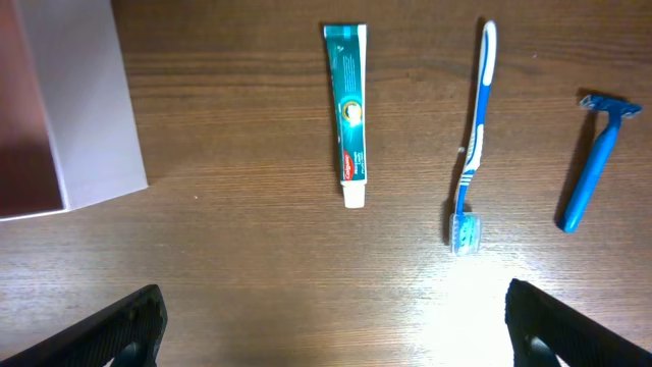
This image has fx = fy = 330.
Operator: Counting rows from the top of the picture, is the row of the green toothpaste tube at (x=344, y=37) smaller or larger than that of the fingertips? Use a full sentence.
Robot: The row number is smaller for the green toothpaste tube at (x=344, y=37).
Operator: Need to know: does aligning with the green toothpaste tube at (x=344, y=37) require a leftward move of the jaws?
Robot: No.
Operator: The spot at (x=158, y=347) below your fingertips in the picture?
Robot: Yes.
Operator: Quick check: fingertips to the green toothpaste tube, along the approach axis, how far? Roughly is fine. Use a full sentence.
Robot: The forward offset of the green toothpaste tube from the gripper's fingertips along the gripper's pointing direction is 216 mm.
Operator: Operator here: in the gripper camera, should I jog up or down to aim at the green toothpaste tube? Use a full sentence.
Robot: In the camera picture, the vertical way to aim at the green toothpaste tube is up.
